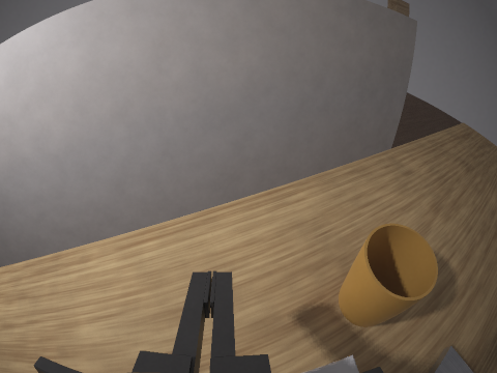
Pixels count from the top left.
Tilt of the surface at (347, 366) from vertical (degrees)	89°
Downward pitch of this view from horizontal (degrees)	41°
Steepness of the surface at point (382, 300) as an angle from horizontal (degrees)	89°
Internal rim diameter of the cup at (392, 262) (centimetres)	6.0 cm
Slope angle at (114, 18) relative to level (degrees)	90°
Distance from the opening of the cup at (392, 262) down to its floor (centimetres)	7.1 cm
